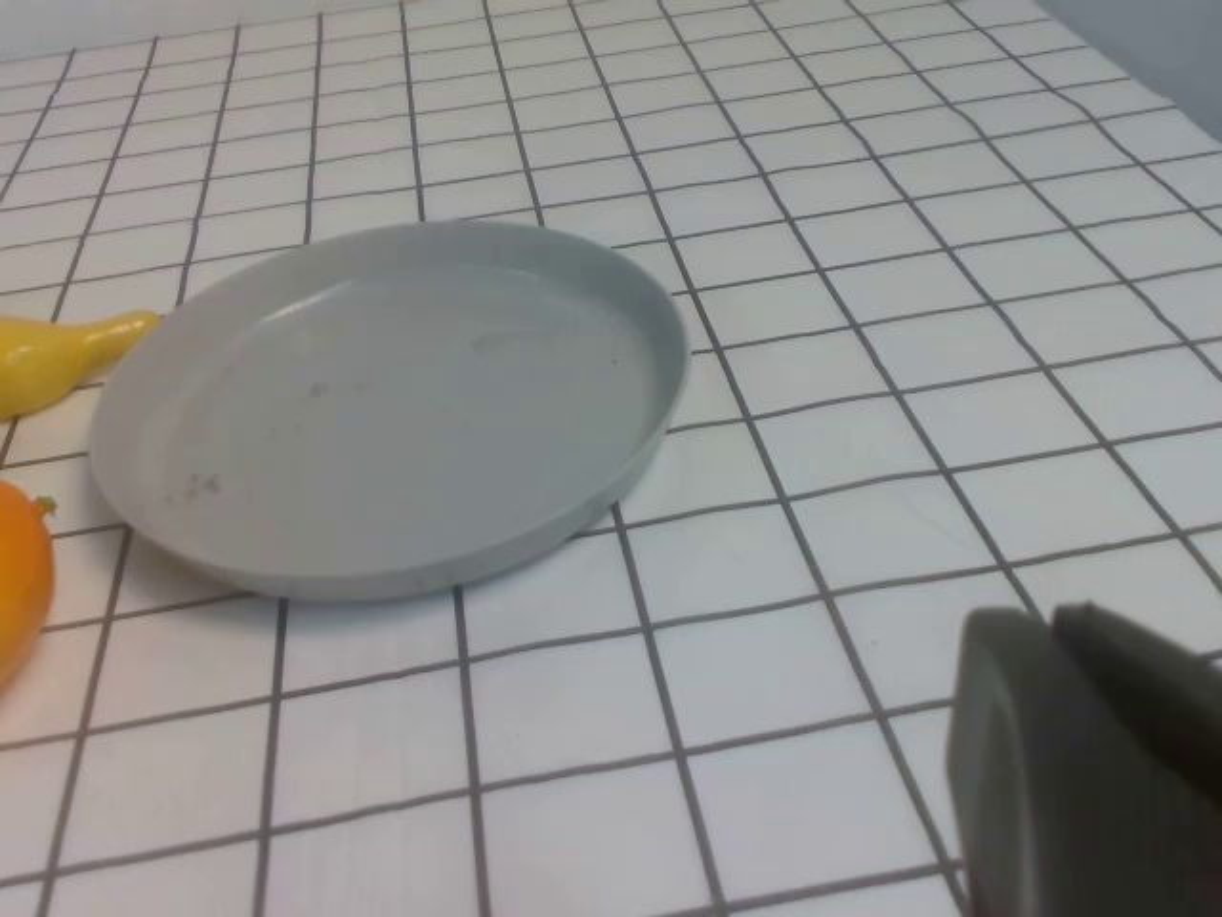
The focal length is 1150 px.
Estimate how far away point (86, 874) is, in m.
0.27
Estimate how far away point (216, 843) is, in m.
0.28
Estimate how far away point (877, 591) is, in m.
0.33
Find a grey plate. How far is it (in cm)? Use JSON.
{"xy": [382, 392], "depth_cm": 40.8}
